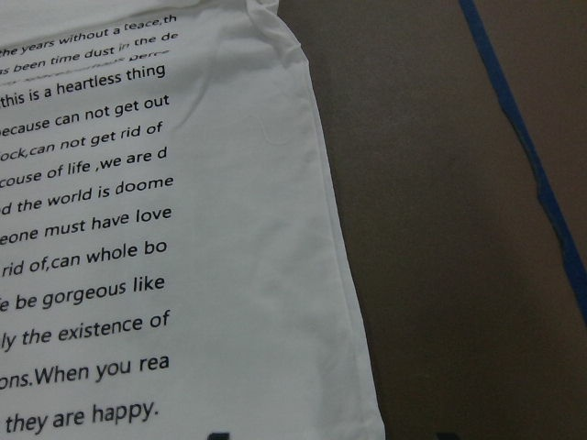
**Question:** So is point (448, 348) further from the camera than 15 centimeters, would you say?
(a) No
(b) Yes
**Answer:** (b) Yes

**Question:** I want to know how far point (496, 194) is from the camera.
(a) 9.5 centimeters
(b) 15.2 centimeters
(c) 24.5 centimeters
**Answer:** (c) 24.5 centimeters

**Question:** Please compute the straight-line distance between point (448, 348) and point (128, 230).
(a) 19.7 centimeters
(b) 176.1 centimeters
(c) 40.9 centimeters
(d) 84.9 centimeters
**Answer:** (a) 19.7 centimeters

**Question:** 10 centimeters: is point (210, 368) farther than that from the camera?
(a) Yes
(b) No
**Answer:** (a) Yes

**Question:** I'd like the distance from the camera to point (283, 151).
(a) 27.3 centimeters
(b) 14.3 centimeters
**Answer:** (a) 27.3 centimeters

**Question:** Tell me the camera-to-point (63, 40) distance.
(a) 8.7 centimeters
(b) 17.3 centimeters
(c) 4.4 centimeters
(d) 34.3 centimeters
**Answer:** (d) 34.3 centimeters

